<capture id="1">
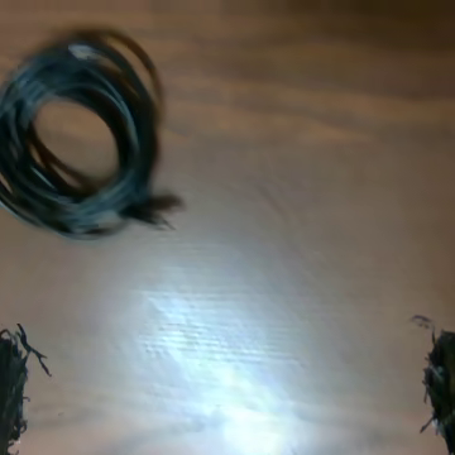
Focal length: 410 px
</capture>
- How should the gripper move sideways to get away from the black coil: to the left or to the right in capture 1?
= right
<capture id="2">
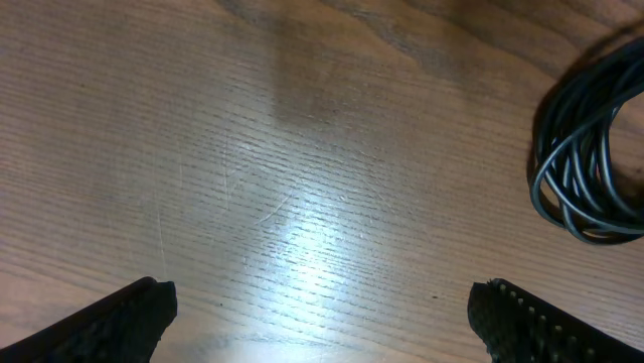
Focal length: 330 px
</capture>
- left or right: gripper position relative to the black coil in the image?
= left
